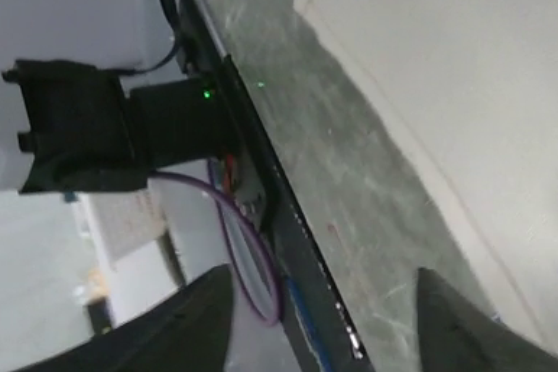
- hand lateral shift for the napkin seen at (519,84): right: 2.2in
